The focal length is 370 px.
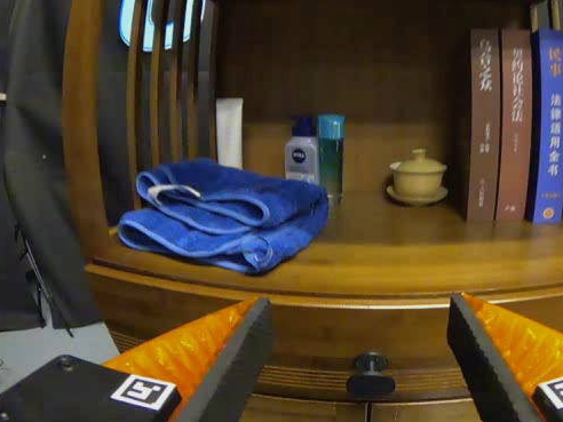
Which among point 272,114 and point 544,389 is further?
point 272,114

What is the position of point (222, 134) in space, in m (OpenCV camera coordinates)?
(-0.092, -0.129, 0.553)

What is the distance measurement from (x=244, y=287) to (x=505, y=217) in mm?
326

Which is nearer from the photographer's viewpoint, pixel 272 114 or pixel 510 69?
pixel 510 69

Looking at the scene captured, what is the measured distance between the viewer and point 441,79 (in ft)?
1.686

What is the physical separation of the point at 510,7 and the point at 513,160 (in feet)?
1.101

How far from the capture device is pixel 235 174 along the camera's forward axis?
0.436 meters

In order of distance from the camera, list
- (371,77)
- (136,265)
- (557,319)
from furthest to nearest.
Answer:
(371,77)
(136,265)
(557,319)

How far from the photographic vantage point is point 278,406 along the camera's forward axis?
0.998ft

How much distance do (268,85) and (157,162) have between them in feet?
0.847

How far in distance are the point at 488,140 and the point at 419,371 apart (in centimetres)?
30.4

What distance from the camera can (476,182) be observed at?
40.2 centimetres

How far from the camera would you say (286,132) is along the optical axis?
60.1 centimetres

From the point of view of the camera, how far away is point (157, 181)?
14.75 inches

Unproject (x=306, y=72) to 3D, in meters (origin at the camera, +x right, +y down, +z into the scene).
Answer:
(0.034, -0.253, 0.563)

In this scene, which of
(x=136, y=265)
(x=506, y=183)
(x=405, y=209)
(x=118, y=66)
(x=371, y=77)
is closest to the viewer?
(x=136, y=265)

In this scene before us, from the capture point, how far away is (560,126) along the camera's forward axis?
1.093ft

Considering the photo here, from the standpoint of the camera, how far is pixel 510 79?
13.82 inches

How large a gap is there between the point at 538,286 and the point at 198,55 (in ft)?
1.750

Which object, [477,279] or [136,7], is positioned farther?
[136,7]

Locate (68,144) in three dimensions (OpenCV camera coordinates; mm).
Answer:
(-195, -56, 293)

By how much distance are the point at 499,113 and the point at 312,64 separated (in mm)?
315

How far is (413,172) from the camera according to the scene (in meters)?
0.470
